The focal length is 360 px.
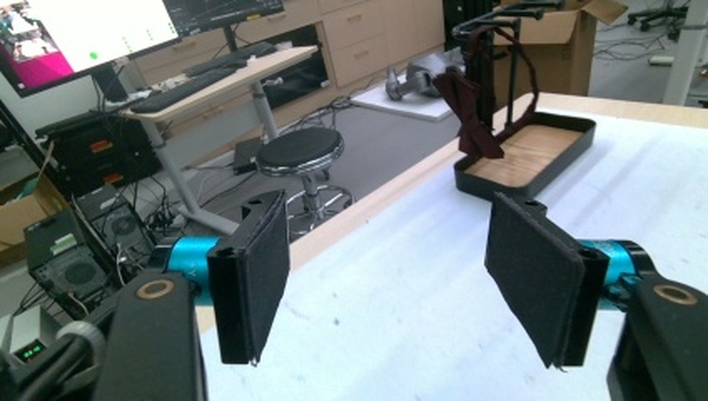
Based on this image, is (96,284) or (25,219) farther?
(25,219)

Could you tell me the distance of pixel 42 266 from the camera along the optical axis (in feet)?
3.653

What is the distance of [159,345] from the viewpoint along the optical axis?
52 mm

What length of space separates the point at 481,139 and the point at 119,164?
255.6 centimetres

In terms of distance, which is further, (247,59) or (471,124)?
(247,59)

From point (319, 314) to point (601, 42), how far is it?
343.1 cm

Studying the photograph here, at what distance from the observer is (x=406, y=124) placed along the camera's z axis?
230.5 centimetres

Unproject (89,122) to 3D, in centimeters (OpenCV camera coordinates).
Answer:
(-160.7, -47.2, 218.1)

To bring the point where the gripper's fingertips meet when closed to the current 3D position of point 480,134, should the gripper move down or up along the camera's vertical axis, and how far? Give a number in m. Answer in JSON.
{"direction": "up", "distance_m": 0.085}

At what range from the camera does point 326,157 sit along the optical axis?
1.195 m

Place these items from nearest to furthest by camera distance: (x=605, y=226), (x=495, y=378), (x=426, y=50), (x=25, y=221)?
1. (x=495, y=378)
2. (x=605, y=226)
3. (x=25, y=221)
4. (x=426, y=50)

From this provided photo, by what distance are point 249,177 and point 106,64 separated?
93.3 centimetres

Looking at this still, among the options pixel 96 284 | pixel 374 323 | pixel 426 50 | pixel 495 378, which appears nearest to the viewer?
pixel 495 378

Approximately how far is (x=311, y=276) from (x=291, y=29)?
2525mm

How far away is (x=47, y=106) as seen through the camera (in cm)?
222.1

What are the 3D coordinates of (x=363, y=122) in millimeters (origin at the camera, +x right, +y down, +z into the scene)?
(62, -534, 2492)

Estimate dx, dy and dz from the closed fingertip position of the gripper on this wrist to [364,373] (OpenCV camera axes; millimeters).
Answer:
(-1, 131, 176)

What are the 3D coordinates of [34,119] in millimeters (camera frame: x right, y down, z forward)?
(-1962, -498, 2206)

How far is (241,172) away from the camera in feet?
7.241

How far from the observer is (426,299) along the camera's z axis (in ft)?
1.104

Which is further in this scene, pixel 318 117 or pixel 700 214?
pixel 318 117

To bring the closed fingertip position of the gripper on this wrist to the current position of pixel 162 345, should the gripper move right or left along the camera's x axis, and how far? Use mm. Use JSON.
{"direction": "left", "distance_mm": 37}

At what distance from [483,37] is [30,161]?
2.708 metres

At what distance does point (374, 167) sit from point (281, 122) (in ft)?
3.579

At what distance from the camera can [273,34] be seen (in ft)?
8.078

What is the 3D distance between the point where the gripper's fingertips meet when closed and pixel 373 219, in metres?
0.342

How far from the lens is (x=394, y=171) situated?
186.3 centimetres
